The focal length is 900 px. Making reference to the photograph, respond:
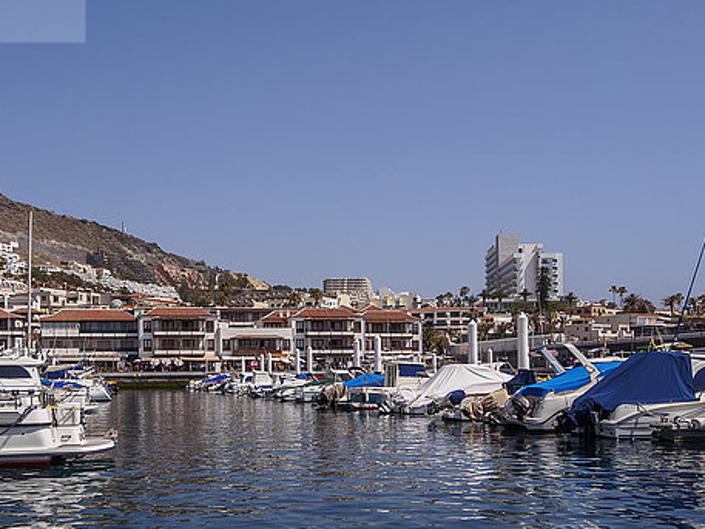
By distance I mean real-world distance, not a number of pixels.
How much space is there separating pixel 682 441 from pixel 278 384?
44.9 m

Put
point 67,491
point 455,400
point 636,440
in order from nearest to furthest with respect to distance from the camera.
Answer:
point 67,491 → point 636,440 → point 455,400

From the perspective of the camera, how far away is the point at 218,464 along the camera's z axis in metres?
26.9

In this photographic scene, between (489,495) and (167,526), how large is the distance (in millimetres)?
7582

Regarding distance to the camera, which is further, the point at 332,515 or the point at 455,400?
the point at 455,400

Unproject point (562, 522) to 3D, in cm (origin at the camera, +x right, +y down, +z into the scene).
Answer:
(403, 496, 1767)

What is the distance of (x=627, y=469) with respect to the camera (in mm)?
25229

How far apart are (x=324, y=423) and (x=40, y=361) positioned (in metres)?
15.6

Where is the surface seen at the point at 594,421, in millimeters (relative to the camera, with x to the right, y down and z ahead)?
(8701, 5661, 33019)

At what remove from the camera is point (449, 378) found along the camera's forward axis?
156ft

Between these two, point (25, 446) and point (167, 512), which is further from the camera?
point (25, 446)

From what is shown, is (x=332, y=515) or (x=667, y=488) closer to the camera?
(x=332, y=515)

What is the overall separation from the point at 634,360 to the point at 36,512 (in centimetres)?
2283

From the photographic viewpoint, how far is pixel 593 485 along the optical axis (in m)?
22.4

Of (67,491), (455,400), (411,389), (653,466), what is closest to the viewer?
(67,491)

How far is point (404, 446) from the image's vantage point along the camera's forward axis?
32.0 meters

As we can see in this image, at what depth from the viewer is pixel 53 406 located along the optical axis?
25.5m

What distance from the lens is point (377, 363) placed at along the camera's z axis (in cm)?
6654

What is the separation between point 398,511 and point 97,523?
19.8 ft

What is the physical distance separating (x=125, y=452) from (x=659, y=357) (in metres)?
19.3

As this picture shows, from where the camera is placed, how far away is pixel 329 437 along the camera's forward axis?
36402 mm

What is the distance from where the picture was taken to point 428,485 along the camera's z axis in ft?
73.8

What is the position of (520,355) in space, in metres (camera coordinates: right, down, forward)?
(8.72, 4.73, 47.46)
